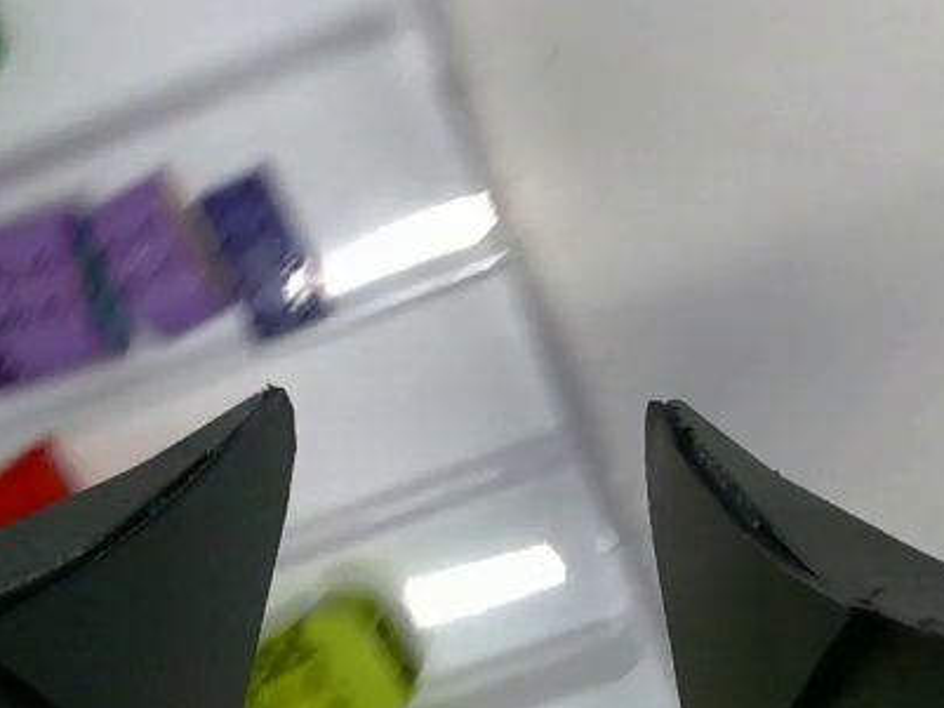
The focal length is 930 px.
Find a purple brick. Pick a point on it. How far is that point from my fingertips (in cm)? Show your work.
Where the fingertips would meet: at (466, 414), depth ≈ 14.9 cm
Purple brick: at (158, 269), depth ≈ 35.0 cm
Ahead = object depth - fingertip depth = 35.0 - 14.9 = 20.1 cm
Right of the fingertips ≈ -12.5 cm
Down from the fingertips ≈ -3.1 cm
Total distance = √(ahead² + right² + down²) = √(20.1² + (-12.5)² + (-3.1)²) = 23.9 cm
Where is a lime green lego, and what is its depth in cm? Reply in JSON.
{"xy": [335, 673], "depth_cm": 35.0}
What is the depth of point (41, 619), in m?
0.072
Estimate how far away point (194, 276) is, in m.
0.356
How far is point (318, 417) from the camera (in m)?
0.367
